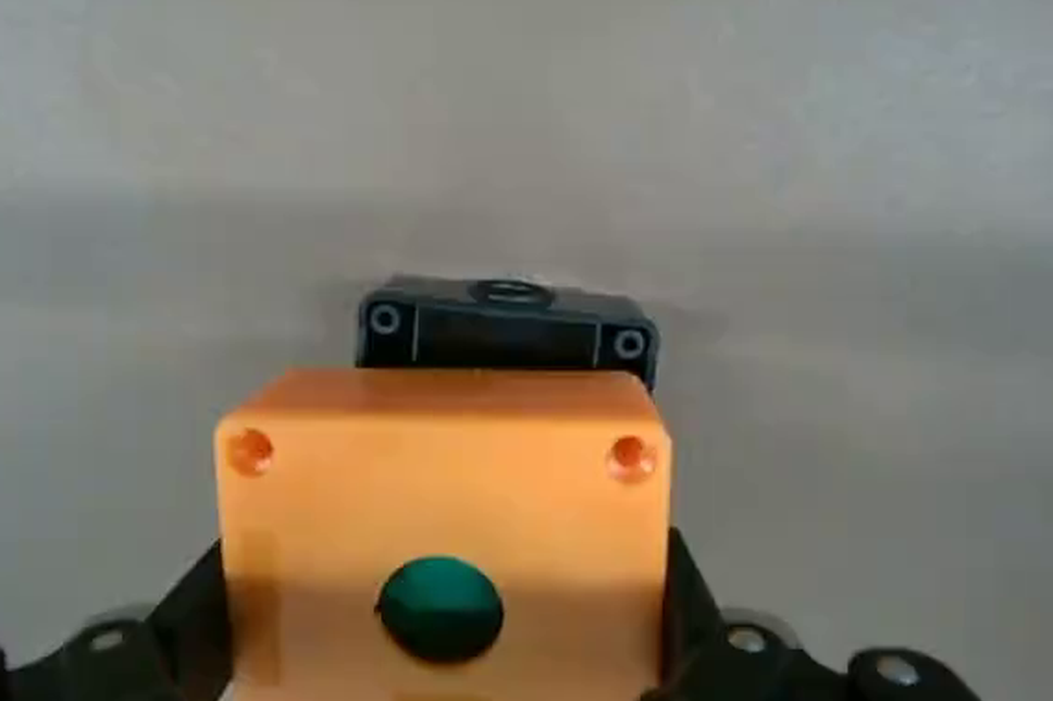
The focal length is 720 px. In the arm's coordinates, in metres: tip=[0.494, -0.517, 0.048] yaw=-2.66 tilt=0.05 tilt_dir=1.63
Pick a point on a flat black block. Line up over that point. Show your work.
Flat black block: at (504, 328)
Going straight down, the gripper lands at: (457, 544)
Error right in the image ≈ 0.010 m
Error up in the image ≈ 0.045 m
Image right, in the arm's axes = (cos(yaw), sin(yaw)) = (cos(-2.66), sin(-2.66)) = (-0.886, -0.463)
Image up, in the arm's axes = (-sin(yaw), cos(yaw)) = (0.463, -0.886)
Move = error right × image right + error up × image up = 0.010 × (-0.886, -0.463) + 0.045 × (0.463, -0.886) = (0.012, -0.044) m
Target = tip + move = (0.494, -0.517) + (0.012, -0.044) = (0.506, -0.561) m
Distance to move = √(0.012² + (-0.044)²) = 0.046 m
Lined up already (within 0.02 m)? 0.046 ≥ 0.02, so no
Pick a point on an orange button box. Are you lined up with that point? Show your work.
Orange button box: at (445, 570)
Going straight down, the gripper lands at: (457, 544)
Error right in the image ≈ 0.001 m
Error up in the image ≈ 0.013 m (as if seen from straight overhead; perspective puts the point's pixel below the landing spot)
Image right, in the arm's axes = (cos(yaw), sin(yaw)) = (cos(-2.66), sin(-2.66)) = (-0.886, -0.463)
Image up, in the arm's axes = (-sin(yaw), cos(yaw)) = (0.463, -0.886)
Move = error right × image right + error up × image up = 0.001 × (-0.886, -0.463) + 0.013 × (0.463, -0.886) = (0.005, -0.012) m
Target = tip + move = (0.494, -0.517) + (0.005, -0.012) = (0.499, -0.529) m
Distance to move = √(0.005² + (-0.012)²) = 0.013 m
Lined up (within 0.02 m)? 0.013 < 0.02, so yes
